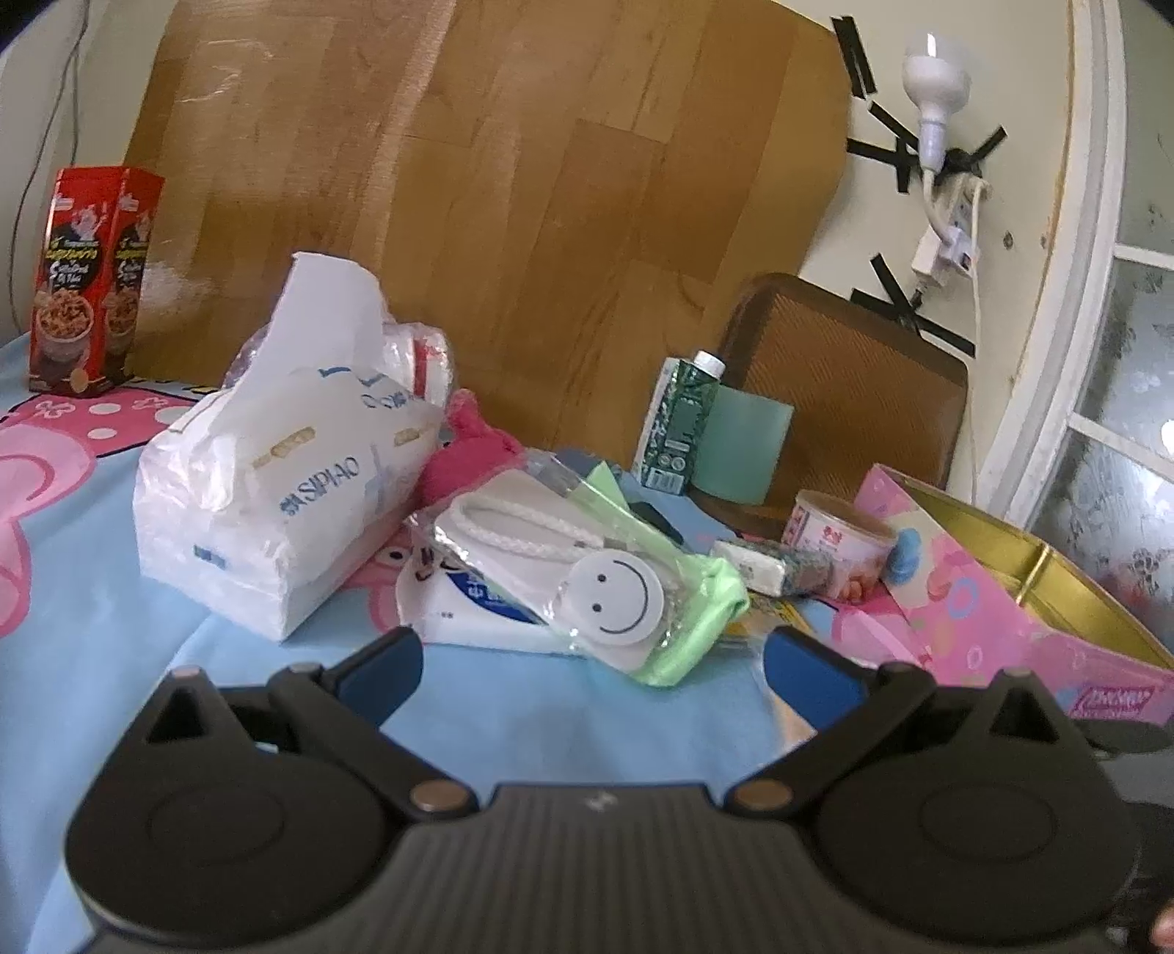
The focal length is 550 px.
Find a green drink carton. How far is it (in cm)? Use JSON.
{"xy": [678, 422], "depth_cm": 48.0}
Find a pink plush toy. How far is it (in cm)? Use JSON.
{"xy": [470, 455], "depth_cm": 27.9}
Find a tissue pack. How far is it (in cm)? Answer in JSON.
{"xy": [278, 499], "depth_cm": 16.7}
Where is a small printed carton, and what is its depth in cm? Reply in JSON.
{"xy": [770, 564], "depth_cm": 29.9}
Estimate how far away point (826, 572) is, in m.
0.34
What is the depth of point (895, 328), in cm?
53.6
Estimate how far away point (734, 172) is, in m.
0.44
